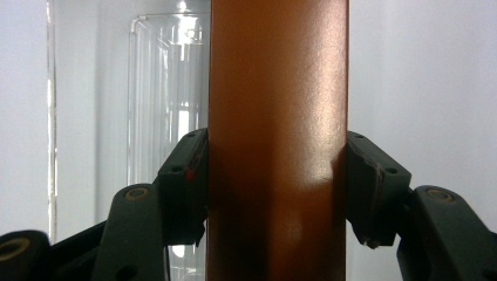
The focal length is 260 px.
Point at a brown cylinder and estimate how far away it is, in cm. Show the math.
Location: (278, 94)
Endpoints: (210, 139), (345, 140)
Span in pixels = sqrt((345 - 210)^2 + (140 - 139)^2) = 135 px
True span: about 4.7 cm
Distance = focal length * true span / span in pixels = 260 * 4.7 / 135 = 9.1 cm
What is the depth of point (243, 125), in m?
0.088
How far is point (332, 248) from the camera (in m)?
0.088
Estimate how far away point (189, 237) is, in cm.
7.8
